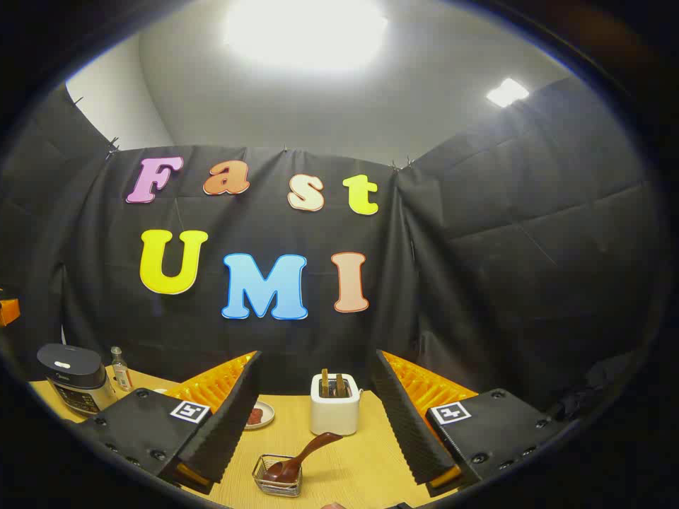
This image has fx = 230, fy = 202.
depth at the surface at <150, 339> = 0.685m
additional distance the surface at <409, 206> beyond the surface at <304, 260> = 0.231m
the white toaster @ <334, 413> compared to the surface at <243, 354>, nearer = The white toaster @ <334, 413>
